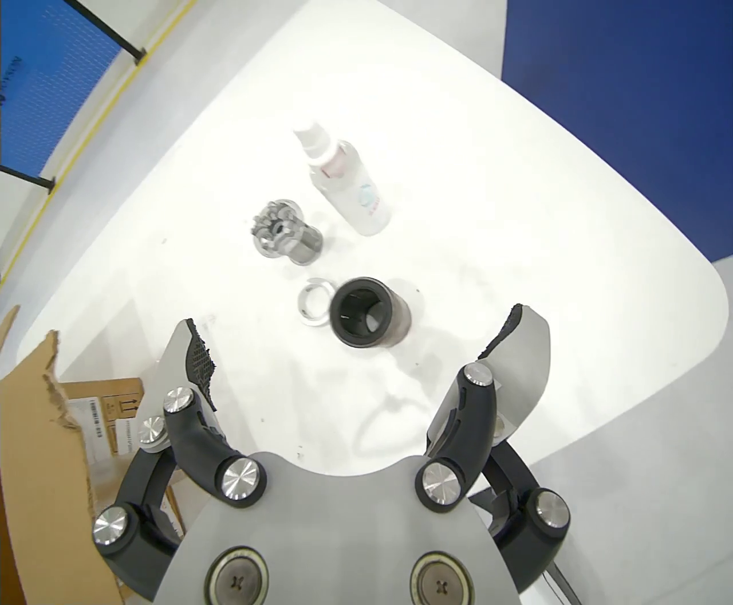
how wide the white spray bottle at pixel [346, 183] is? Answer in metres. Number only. 0.038
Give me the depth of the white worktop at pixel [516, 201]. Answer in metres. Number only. 0.228
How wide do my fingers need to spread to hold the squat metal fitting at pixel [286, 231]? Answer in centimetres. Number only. 4.9
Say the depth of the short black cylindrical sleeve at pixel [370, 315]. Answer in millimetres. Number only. 258
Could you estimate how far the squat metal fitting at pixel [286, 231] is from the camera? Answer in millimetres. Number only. 244
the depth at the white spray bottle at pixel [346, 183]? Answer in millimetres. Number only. 195
